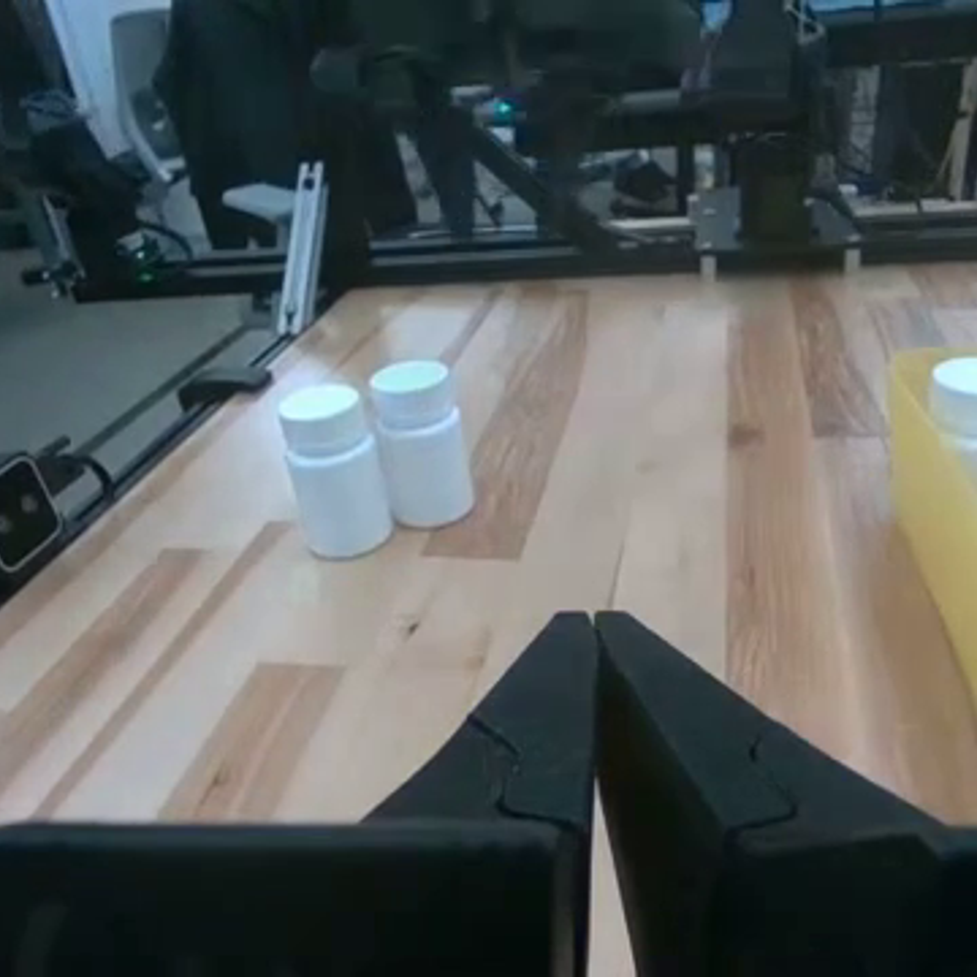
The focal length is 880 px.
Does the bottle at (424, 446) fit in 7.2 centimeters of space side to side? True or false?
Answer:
True.
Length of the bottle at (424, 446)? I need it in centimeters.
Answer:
7.6 centimeters.
